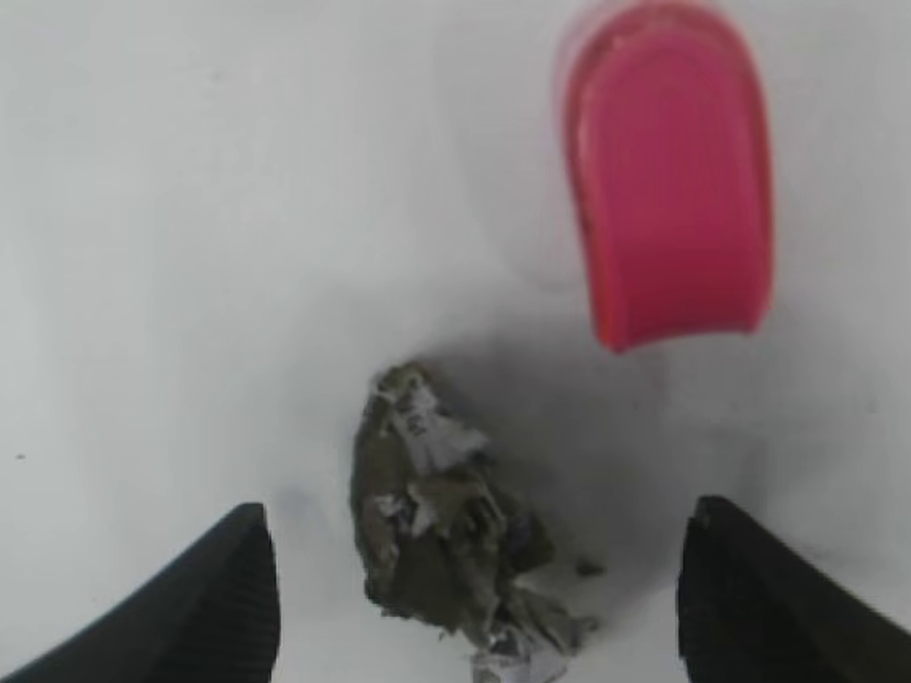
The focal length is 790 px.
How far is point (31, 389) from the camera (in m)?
0.13
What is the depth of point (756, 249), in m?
0.08
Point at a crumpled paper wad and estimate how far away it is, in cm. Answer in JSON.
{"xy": [445, 525], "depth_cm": 10.9}
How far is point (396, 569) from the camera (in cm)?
11.3
